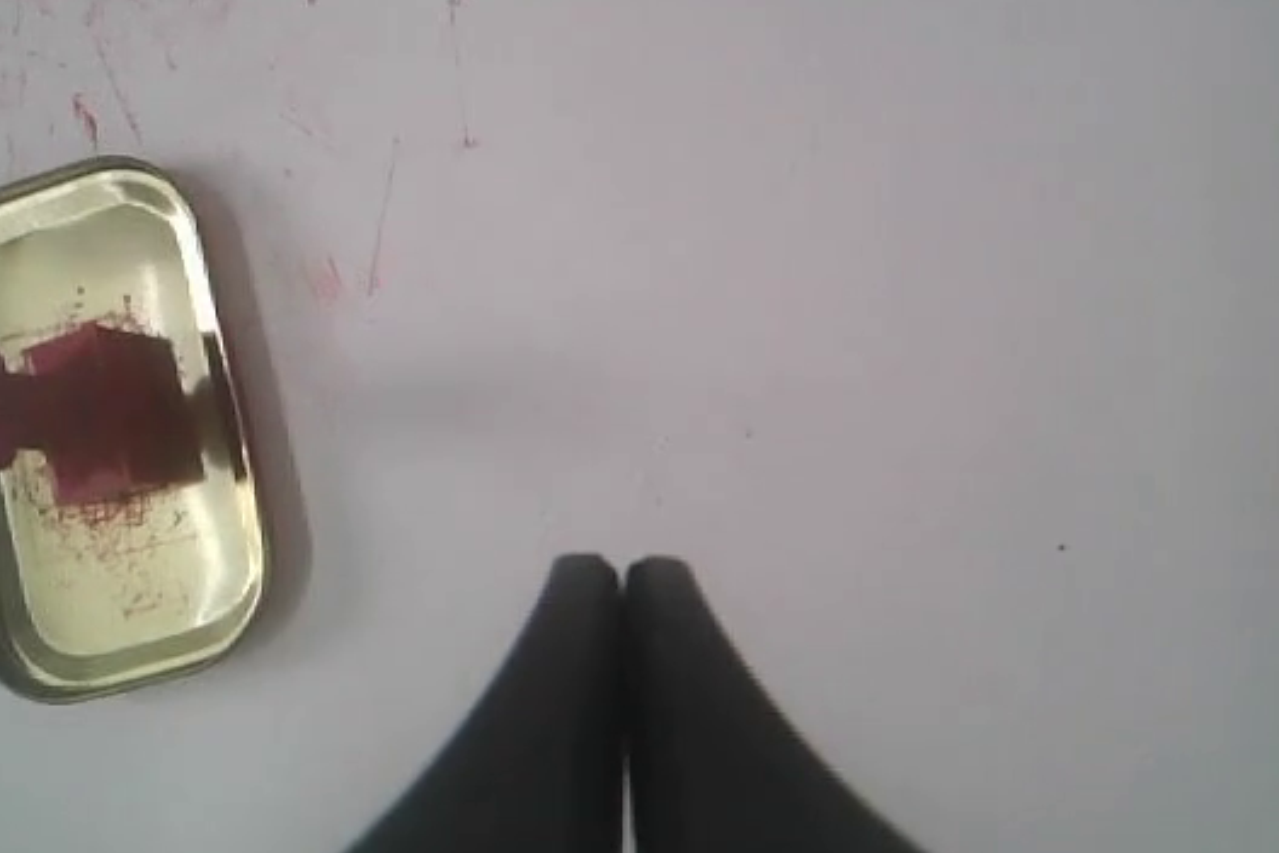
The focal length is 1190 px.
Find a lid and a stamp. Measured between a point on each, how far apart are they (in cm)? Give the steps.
Lid: pixel (100, 614), depth: about 30.6 cm
Stamp: pixel (76, 405), depth: about 28.7 cm
Gap across the image: about 5.3 cm
Depth gap = 30.6 - 28.7 = 1.9 cm
Distance = sqrt(gap across the image^2 + depth gap^2) = sqrt(5.3^2 + 1.9^2) = 5.6 cm
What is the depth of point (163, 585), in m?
0.30
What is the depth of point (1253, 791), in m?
0.25
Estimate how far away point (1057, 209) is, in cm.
27.1
